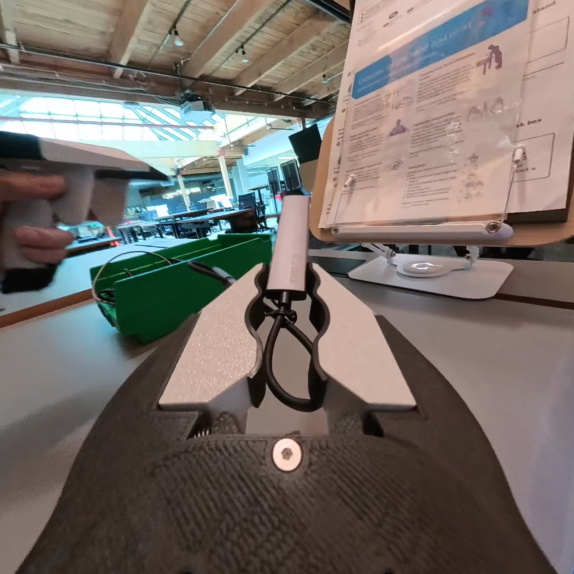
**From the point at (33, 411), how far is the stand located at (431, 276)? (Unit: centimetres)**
54.9

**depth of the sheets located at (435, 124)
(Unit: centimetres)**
31.4

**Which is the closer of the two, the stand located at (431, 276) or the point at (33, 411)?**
point at (33, 411)

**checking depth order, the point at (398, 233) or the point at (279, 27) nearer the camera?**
point at (398, 233)

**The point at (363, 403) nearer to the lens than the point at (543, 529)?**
yes

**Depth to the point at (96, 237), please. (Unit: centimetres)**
309.3

